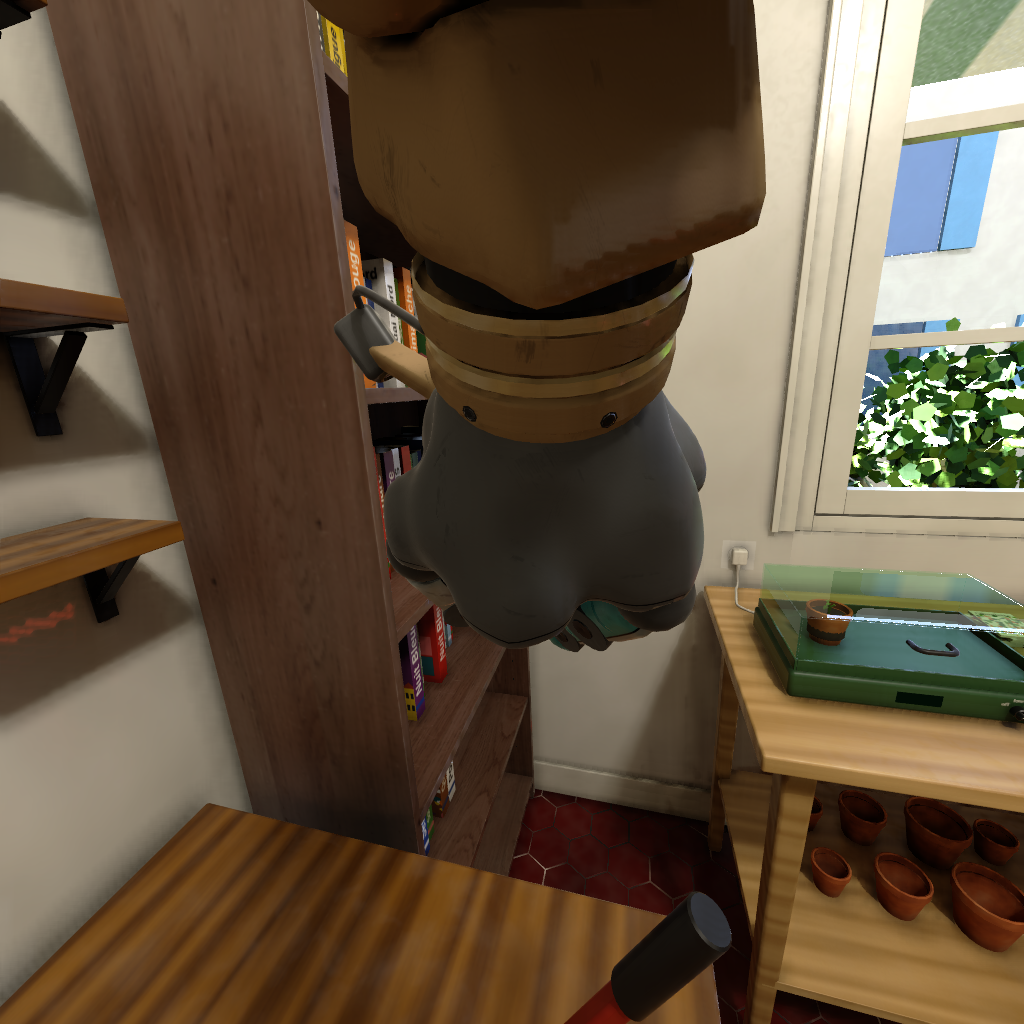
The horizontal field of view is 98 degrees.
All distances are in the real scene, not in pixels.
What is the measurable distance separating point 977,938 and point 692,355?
1274 mm

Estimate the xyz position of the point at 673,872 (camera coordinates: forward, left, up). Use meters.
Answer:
(1.239, -0.451, -1.007)

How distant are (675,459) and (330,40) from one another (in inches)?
32.96

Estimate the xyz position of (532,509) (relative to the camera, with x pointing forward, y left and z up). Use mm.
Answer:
(108, -5, 1)

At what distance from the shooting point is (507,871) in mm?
1178

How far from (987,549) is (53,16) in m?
1.743

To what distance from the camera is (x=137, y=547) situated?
1.434 feet

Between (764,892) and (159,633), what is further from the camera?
(764,892)

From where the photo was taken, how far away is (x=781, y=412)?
1.036 metres

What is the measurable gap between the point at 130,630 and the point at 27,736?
131 mm

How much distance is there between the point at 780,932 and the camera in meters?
0.766

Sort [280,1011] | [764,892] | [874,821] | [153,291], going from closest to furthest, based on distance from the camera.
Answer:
[280,1011] → [153,291] → [764,892] → [874,821]

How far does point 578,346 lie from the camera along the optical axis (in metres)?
0.079

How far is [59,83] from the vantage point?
480mm

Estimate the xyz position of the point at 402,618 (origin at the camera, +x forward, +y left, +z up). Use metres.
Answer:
(0.620, 0.153, -0.149)

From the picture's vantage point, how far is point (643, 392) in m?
0.094

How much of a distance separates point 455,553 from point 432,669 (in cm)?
92.7

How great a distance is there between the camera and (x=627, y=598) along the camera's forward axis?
0.121 meters

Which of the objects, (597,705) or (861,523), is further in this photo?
(597,705)

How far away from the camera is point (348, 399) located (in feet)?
1.585

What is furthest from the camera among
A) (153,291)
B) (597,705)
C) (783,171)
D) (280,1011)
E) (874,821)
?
(597,705)

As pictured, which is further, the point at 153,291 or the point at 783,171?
the point at 783,171

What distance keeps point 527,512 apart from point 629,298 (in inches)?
2.00
